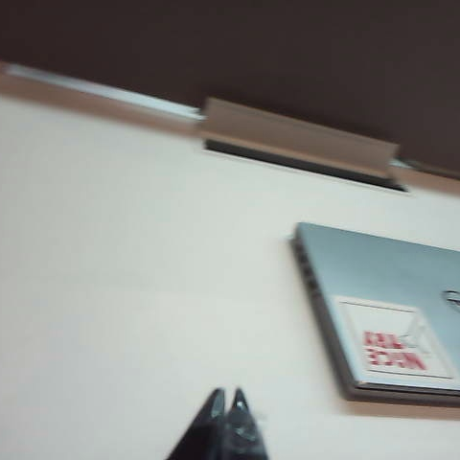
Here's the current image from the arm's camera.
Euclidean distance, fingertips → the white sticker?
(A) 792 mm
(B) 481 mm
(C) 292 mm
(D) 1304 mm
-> C
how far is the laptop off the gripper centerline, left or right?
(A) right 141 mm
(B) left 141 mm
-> A
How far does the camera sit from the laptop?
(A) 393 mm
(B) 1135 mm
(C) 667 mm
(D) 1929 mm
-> A
